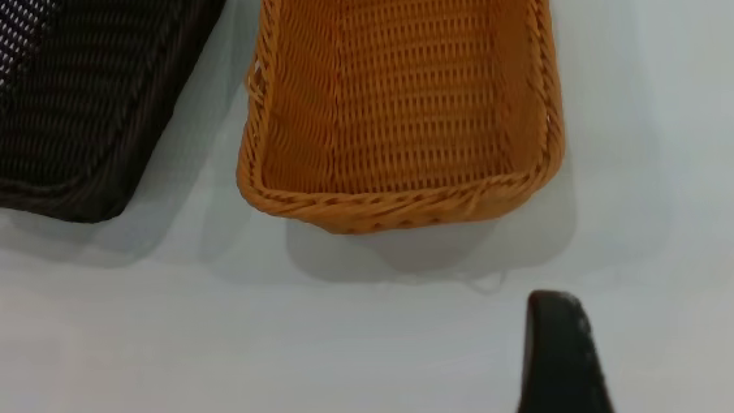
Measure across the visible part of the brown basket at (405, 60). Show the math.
Actual size ≈ 19.0 cm
Opposite edges: (255, 48), (553, 38)
Size in the image = √((553 − 255)² + (48 − 38)²) = 298 px
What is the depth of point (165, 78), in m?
0.544
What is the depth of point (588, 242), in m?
0.499
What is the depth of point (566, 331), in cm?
10.9
